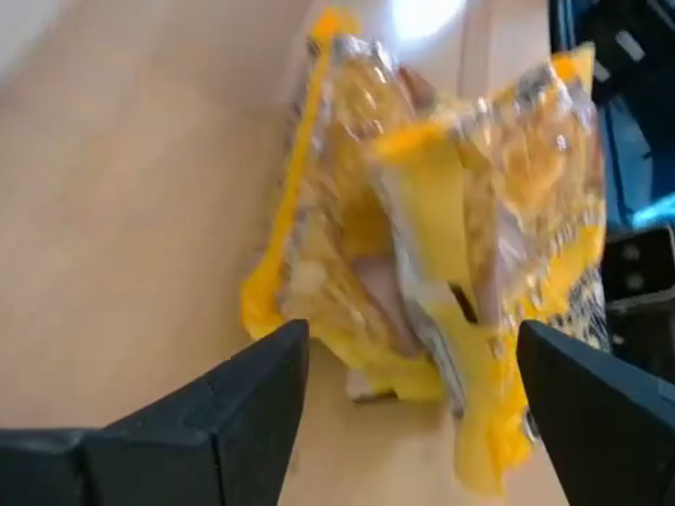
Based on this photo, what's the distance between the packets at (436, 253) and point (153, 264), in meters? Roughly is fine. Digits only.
0.09

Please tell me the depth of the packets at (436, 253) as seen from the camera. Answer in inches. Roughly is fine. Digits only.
5

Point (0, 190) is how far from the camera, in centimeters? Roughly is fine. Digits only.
13

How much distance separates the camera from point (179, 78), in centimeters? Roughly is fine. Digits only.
17

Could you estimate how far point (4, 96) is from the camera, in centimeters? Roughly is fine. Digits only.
14

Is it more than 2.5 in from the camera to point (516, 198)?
Yep

